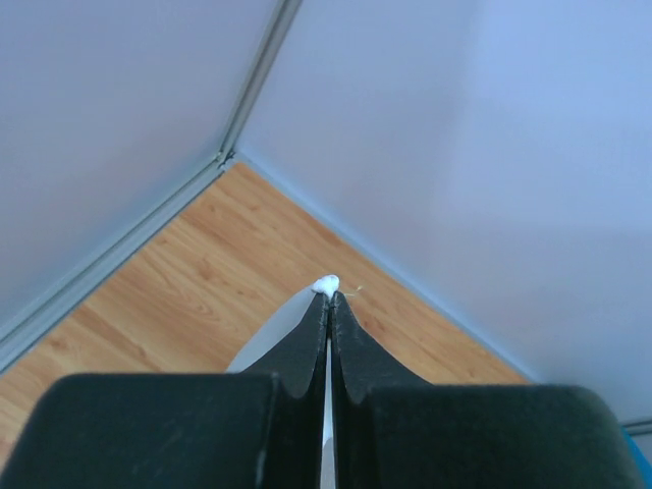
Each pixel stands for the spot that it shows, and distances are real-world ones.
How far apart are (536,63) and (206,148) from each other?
0.605 m

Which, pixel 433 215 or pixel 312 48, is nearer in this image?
pixel 312 48

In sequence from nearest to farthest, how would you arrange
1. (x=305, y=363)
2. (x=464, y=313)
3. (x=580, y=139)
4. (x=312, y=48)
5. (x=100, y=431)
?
(x=100, y=431) → (x=305, y=363) → (x=580, y=139) → (x=312, y=48) → (x=464, y=313)

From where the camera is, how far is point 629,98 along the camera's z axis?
562mm

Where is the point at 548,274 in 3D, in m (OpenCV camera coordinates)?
(0.435, 0.055, 0.797)

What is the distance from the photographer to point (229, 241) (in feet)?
2.494

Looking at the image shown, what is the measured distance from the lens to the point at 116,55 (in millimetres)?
384

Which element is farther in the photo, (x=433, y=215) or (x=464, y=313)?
(x=464, y=313)

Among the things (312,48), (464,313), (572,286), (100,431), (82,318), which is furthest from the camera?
(464,313)

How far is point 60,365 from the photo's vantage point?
0.530m

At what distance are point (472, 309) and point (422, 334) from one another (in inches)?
5.74

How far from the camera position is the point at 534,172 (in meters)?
0.680

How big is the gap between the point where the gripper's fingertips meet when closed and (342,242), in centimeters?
75.9

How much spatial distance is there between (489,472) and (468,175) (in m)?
0.755

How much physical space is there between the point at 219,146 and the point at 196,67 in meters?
0.332

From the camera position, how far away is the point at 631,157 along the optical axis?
608mm

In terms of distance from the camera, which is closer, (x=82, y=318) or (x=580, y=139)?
(x=82, y=318)

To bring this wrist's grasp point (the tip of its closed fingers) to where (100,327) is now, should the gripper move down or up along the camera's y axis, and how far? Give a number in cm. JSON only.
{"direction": "down", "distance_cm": 9.7}

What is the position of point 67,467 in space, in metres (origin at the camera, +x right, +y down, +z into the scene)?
(-0.019, 0.016, 0.029)

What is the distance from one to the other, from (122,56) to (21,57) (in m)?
0.112

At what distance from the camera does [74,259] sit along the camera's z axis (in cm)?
59.2

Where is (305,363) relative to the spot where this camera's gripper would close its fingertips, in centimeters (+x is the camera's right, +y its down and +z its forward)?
(-0.5, 0.3, -6.8)

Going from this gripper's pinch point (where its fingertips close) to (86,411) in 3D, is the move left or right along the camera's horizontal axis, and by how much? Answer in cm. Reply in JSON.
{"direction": "left", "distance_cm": 1.8}

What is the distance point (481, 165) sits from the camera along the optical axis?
707 millimetres

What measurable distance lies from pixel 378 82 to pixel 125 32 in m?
0.421

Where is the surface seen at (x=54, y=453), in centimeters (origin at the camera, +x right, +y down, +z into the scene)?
(-2.1, 1.5, 2.9)

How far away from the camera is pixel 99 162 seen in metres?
0.484
